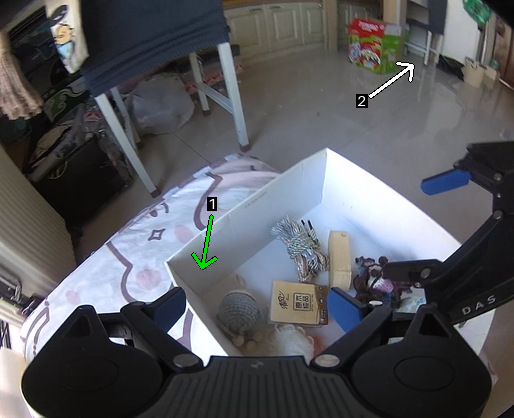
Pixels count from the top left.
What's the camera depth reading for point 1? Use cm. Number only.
28.7
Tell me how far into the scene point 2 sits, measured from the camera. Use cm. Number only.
127.5
